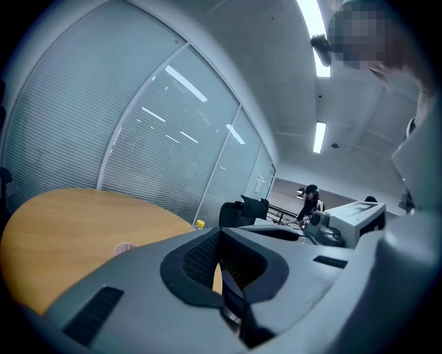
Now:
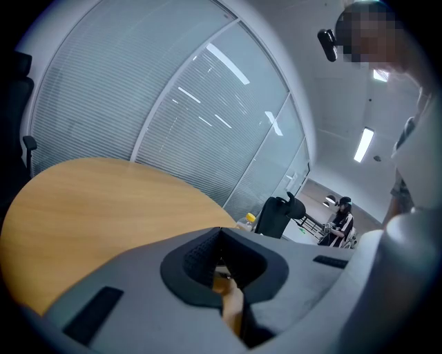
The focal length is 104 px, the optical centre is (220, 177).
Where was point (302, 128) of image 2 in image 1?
[259, 134]
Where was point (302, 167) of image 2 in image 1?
[266, 169]
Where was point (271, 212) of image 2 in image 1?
[229, 216]
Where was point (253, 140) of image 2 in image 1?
[211, 152]
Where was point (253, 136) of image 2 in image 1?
[210, 149]
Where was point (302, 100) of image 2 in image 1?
[256, 109]
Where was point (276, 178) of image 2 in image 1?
[243, 183]
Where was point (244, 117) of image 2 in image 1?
[199, 133]
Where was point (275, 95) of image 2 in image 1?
[227, 109]
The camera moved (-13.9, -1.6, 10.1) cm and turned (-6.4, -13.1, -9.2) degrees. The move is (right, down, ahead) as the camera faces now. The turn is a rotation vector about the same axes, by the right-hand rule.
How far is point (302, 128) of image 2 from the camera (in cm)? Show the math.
Match in image 1: (259, 134)
Lens distortion: too large to triangulate
Estimated depth ≈ 152.9 cm
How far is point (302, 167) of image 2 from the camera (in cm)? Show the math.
Match in image 1: (266, 169)
Lens distortion: too large to triangulate
Estimated depth ≈ 227.9 cm
